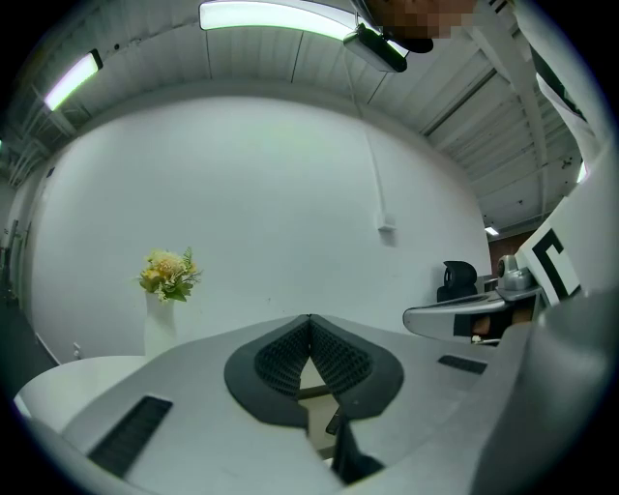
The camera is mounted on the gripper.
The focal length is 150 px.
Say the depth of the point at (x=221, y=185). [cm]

54.4 cm.

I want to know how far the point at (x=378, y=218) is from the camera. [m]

0.678 m.

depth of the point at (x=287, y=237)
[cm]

56.4 cm.

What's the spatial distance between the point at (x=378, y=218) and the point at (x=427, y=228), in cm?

44.2 cm.

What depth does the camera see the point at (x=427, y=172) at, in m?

0.973 m.

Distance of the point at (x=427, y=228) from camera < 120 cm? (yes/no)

Yes.

